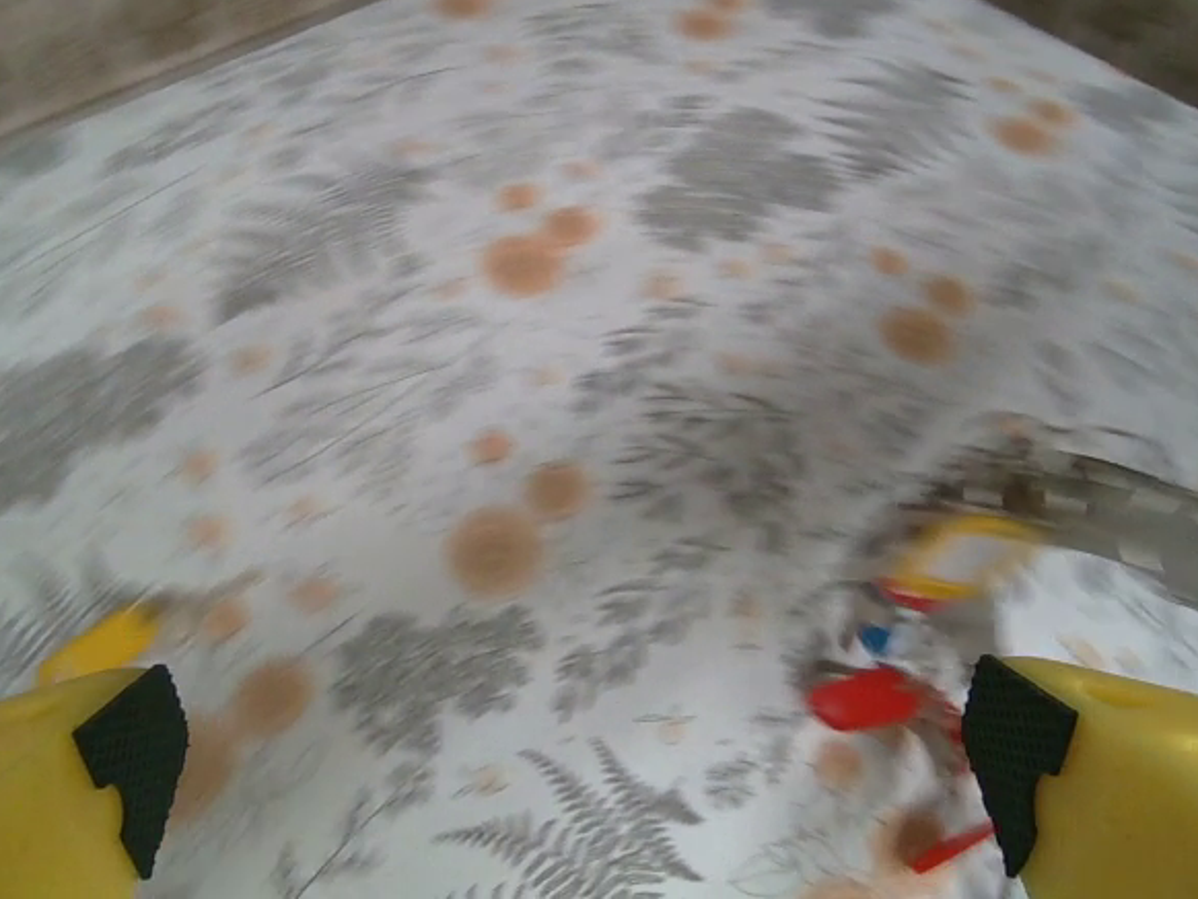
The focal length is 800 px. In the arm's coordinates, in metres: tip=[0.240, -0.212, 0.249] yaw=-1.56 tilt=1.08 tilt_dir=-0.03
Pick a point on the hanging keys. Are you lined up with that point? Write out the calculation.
Hanging keys: at (871, 698)
Where the gripper would land if lowered straight down: (529, 891)
Gap right in the picture: about 0.137 m
Gap up in the picture: about 0.066 m
Picture right, in the arm's axes = (cos(yaw), sin(yaw)) = (cos(-1.56), sin(-1.56)) = (0.011, -1.000)
Picture up, in the arm's axes = (-sin(yaw), cos(yaw)) = (1.000, 0.011)
Move = gap right * picture right + gap up * picture up = 0.137 * (0.011, -1.000) + 0.066 * (1.000, 0.011) = (0.068, -0.136) m
Goal = tip + move = (0.240, -0.212) + (0.068, -0.136) = (0.308, -0.348) m
Length of the move = sqrt(0.068^2 + (-0.136)^2) = 0.152 m
Lined up (within 0.02 m)? 0.152 >= 0.02, so no
